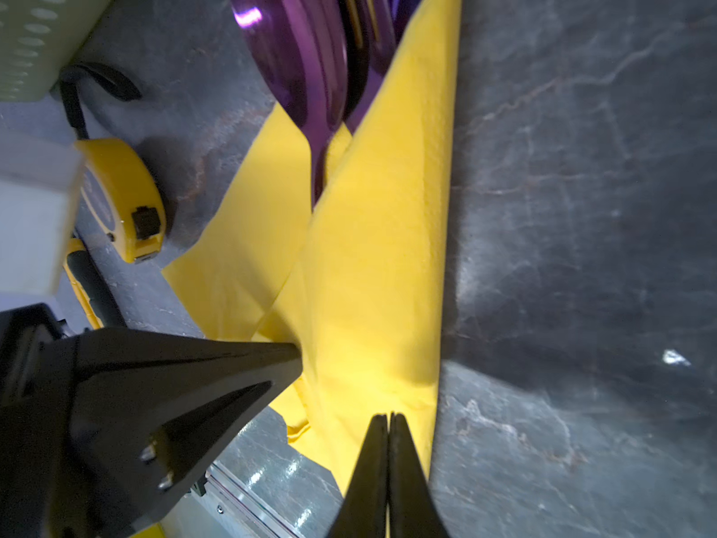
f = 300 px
The distance from the camera to pixel <159, 500> is 13 cm.
The scene depth at pixel <625, 463> is 8 cm.
The camera is separated from pixel <417, 256> by 9 cm.
From the viewpoint of this photo, pixel <232, 323> is 18 cm away.
Measured from the camera, pixel <266, 272> is 15 cm away.
In camera coordinates, pixel <269, 41> has a depth of 9 cm.
In this image, the depth of pixel <41, 248> is roughly 8 cm.
The vector from pixel <625, 463> to pixel <269, 41> has a length of 16 cm.
